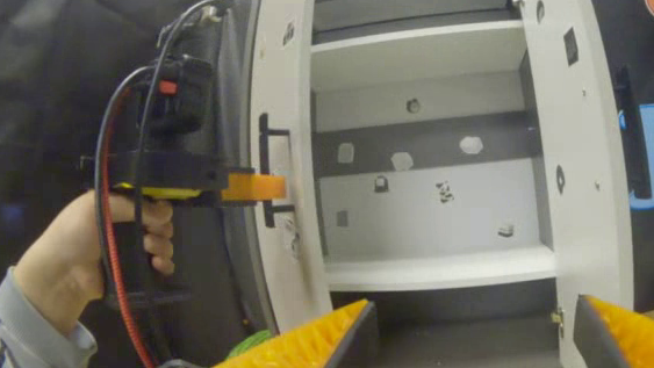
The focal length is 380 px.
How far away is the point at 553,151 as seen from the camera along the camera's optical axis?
43.0 cm

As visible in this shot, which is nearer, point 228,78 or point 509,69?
point 509,69

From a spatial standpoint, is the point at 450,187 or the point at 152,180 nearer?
the point at 152,180

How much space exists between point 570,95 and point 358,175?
0.630 meters

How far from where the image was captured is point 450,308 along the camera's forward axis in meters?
0.878

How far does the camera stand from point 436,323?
89.4 centimetres

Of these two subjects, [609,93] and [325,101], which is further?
[325,101]

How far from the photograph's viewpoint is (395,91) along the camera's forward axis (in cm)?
87.9

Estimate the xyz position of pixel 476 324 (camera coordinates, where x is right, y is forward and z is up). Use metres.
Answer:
(0.348, 0.836, -0.418)

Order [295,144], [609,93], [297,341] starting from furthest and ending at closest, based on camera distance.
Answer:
1. [295,144]
2. [609,93]
3. [297,341]

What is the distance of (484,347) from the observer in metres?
0.699

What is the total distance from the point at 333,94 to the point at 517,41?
0.488 metres

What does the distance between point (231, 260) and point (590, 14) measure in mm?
1063

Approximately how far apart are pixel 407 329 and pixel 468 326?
159mm

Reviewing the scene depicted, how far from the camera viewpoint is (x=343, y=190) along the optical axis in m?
0.930

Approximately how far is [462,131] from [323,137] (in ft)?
1.152

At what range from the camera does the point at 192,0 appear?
1145 millimetres

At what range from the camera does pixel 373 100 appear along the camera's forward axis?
0.900 metres

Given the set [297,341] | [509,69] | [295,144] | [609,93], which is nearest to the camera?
[297,341]

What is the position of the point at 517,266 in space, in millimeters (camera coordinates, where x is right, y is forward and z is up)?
(316, 567, -170)

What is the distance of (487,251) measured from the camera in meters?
0.774

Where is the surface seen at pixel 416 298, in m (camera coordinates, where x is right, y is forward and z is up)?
(0.210, 0.907, -0.340)

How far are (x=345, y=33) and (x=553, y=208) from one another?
2.259ft
